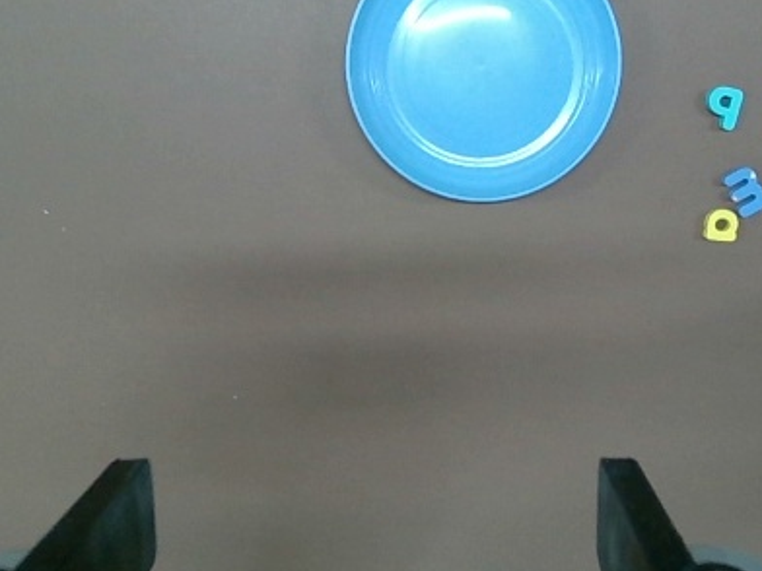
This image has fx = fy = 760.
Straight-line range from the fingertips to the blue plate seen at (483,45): 43 centimeters.
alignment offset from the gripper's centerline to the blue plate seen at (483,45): 5 centimeters right and 13 centimeters up.
